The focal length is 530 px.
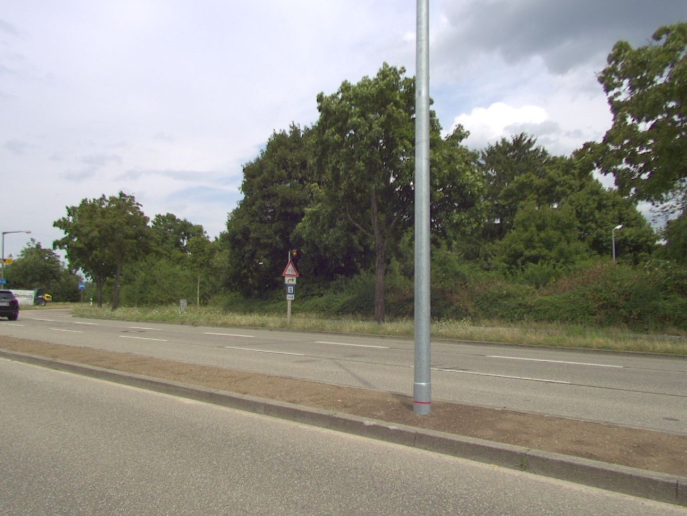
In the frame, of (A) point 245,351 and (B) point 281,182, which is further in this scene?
(B) point 281,182

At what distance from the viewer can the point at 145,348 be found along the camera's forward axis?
48.2 feet

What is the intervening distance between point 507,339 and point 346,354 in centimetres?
634

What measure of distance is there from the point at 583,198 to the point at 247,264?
25.1 meters

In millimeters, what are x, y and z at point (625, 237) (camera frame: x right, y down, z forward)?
(19885, -1368, 38517)

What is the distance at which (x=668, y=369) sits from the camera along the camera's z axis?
11.4 m

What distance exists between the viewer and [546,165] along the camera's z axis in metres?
46.8

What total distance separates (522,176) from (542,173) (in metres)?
3.58

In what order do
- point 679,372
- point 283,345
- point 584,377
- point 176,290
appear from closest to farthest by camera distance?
point 584,377 < point 679,372 < point 283,345 < point 176,290

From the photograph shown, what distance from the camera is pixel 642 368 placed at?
11359 millimetres

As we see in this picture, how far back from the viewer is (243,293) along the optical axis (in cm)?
3713

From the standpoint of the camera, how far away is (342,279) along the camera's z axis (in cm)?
3929

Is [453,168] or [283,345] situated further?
[453,168]

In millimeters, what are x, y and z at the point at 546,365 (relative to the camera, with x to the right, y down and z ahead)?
(4439, 2299, 11749)

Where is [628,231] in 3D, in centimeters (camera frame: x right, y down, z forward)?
(2033, -179, 3888)

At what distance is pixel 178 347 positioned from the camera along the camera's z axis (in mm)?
15049

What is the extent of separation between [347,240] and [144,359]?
54.5 feet

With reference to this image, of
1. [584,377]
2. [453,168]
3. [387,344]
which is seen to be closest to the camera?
[584,377]

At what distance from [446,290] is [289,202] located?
10910 millimetres

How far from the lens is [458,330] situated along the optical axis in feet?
66.3

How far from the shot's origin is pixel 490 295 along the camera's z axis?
1002 inches

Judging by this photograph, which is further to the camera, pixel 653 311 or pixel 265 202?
pixel 265 202

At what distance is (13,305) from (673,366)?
29193 millimetres
